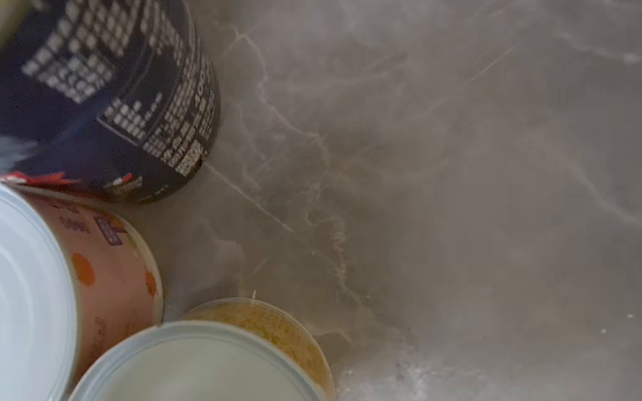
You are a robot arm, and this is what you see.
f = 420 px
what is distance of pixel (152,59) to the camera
9.5 cm
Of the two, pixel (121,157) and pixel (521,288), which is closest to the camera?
Pixel (121,157)
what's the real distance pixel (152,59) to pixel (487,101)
12.5 cm
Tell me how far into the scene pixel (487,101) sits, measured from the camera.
17.3 cm
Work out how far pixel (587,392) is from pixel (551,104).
9.7 cm
